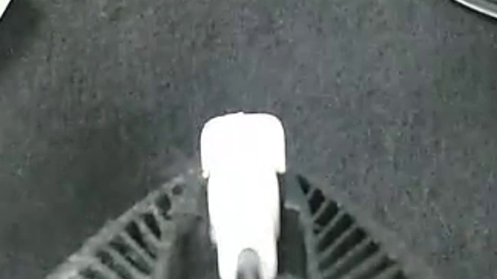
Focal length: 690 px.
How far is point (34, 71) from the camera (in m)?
0.228
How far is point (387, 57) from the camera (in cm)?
20.4
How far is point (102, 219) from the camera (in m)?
0.216
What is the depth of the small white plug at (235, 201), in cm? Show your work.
Physical span ~ 1.3 cm
Endpoints: (207, 203), (279, 199)
Apparent span = sqrt((279 - 207)**2 + (203 - 199)**2) = 72 px
Distance from the camera = focal length * physical span / apparent span = 690 * 1.3 / 72 = 12.5 cm
